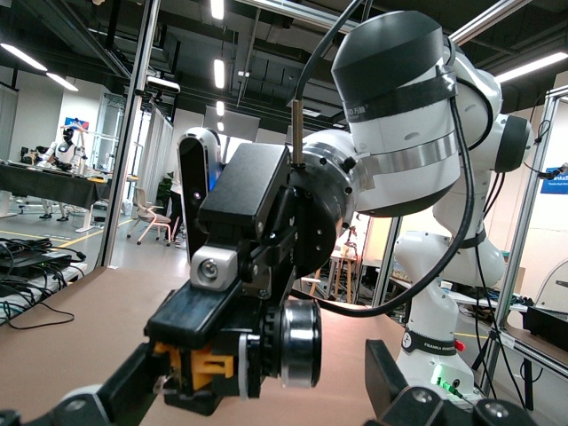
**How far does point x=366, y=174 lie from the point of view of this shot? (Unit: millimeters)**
289

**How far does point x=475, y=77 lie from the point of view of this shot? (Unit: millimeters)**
385

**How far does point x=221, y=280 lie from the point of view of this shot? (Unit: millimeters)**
147

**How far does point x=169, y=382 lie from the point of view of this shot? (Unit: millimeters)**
138

